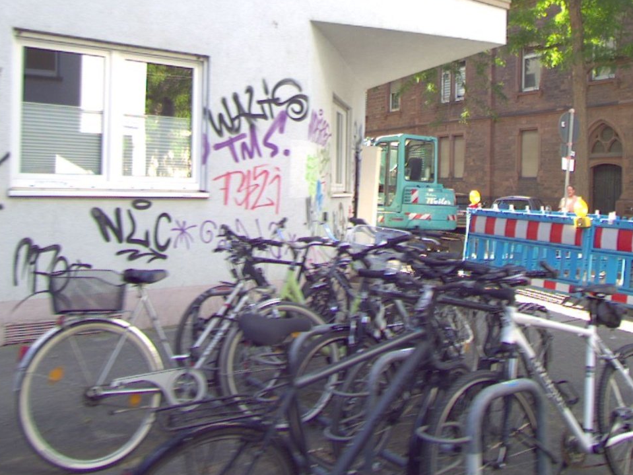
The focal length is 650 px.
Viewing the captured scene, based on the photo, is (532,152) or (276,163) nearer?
(276,163)

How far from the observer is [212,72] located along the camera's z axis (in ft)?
21.1

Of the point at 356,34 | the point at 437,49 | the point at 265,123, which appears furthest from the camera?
the point at 437,49

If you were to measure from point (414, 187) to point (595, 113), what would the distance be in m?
14.4

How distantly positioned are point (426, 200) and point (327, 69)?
5921 mm

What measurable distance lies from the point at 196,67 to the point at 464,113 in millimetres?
20389

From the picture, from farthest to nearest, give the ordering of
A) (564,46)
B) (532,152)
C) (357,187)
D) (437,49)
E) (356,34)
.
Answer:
(532,152), (564,46), (357,187), (437,49), (356,34)

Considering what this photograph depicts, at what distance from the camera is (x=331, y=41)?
28.6ft

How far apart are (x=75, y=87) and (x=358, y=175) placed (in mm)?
4827

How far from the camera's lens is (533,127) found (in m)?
27.5

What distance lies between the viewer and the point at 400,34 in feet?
28.0

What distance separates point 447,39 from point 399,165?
16.7 ft

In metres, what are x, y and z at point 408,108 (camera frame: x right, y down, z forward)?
(4.85, -6.58, 34.19)

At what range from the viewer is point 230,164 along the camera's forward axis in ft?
21.9

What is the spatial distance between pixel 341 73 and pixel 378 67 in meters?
1.18

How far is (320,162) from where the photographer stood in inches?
331

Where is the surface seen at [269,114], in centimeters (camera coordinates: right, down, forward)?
(-51, -127, 691)

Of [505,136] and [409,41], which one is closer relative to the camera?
[409,41]

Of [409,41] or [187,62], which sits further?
[409,41]

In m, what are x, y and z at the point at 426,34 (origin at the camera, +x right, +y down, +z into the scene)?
(1.48, -2.64, 8.63)

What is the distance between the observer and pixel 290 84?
703cm

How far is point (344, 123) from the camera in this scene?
10519mm

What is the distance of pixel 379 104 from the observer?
119 ft
